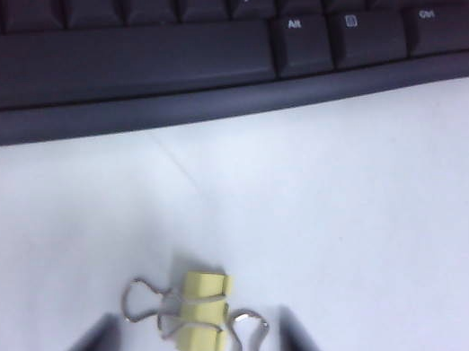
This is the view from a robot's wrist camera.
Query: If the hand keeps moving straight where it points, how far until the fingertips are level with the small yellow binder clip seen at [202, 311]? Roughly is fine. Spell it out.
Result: three centimetres
